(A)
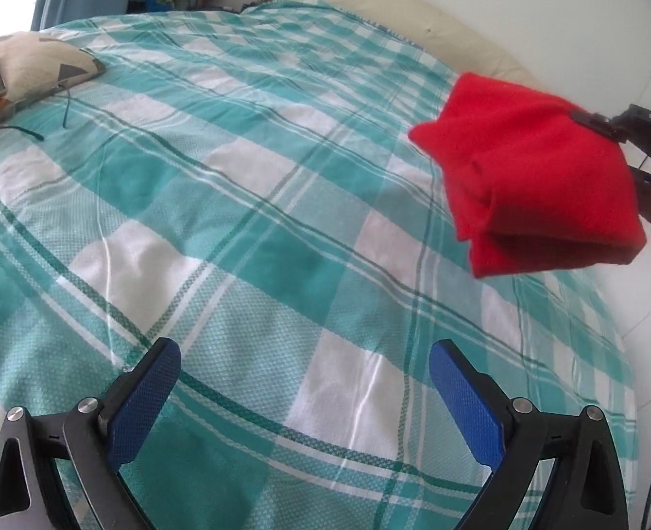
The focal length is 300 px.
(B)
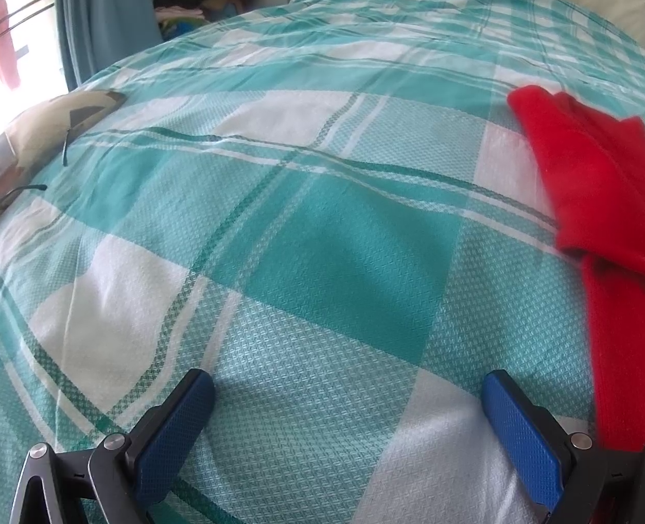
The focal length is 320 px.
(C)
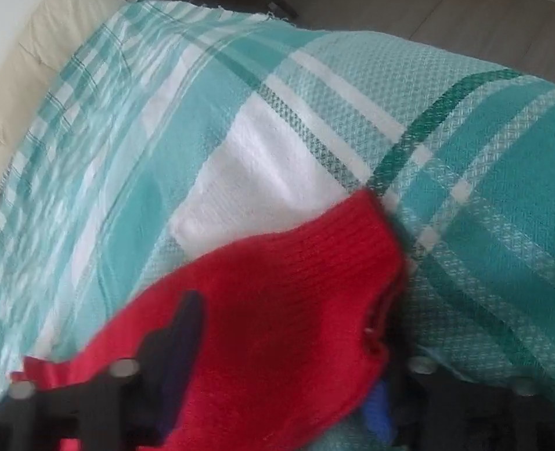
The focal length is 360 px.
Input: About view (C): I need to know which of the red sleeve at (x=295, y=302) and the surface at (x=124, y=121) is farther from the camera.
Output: the surface at (x=124, y=121)
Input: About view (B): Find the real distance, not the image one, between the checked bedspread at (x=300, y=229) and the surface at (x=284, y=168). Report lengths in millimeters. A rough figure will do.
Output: 48mm
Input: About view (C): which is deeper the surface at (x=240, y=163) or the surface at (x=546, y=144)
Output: the surface at (x=240, y=163)
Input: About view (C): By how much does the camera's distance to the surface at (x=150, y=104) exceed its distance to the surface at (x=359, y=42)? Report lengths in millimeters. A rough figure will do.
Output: 177mm
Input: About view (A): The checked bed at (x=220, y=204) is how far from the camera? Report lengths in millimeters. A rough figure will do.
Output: 241mm
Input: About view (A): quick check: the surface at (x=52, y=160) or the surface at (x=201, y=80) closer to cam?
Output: the surface at (x=52, y=160)
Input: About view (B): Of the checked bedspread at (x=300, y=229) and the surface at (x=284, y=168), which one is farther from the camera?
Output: the surface at (x=284, y=168)
